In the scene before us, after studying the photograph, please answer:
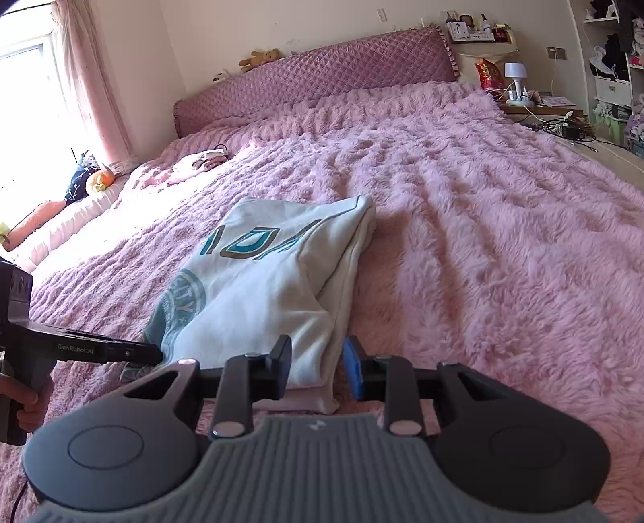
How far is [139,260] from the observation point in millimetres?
544

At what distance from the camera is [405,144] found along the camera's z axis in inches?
28.53

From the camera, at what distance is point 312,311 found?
8.73 inches

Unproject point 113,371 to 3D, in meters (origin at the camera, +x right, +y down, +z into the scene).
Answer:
(-0.219, 0.108, 0.261)

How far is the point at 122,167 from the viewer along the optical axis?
145.3 centimetres

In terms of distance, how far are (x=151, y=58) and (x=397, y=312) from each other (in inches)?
101.04

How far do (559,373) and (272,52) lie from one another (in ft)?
7.69

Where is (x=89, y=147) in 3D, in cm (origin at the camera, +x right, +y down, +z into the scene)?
(-141.0, -77.3, 136.5)

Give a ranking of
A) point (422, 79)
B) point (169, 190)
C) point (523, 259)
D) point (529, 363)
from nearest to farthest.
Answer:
point (529, 363) → point (523, 259) → point (169, 190) → point (422, 79)

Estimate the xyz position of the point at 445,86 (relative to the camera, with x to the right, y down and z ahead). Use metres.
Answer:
(0.610, -0.874, 1.142)

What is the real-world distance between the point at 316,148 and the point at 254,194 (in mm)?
477

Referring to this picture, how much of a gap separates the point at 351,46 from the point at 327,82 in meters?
0.30

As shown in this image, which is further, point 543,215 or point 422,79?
point 422,79

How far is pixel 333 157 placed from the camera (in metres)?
0.74

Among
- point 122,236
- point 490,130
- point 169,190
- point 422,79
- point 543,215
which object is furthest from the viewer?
point 422,79

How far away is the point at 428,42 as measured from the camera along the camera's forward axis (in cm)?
132.0

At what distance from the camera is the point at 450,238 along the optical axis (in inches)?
11.41

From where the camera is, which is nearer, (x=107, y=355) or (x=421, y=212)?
(x=107, y=355)

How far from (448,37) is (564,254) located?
1881 millimetres

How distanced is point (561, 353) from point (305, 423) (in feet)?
0.59

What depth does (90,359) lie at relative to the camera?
0.23 meters

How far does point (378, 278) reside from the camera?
0.916 ft

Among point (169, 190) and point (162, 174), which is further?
point (162, 174)
